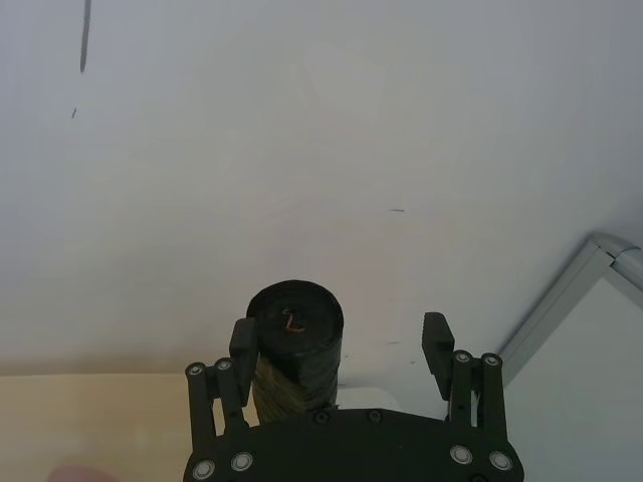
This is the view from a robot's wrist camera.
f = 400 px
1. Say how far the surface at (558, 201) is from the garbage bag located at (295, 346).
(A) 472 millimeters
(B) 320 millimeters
B
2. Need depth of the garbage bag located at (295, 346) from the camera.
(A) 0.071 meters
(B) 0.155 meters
B
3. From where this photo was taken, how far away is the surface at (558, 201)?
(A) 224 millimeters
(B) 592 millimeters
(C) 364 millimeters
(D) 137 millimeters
C
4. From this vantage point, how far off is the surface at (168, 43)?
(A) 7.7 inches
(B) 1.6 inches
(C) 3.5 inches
A
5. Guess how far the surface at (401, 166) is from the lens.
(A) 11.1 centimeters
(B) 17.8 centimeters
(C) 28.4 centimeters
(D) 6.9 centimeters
C
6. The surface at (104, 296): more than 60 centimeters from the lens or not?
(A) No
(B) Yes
A
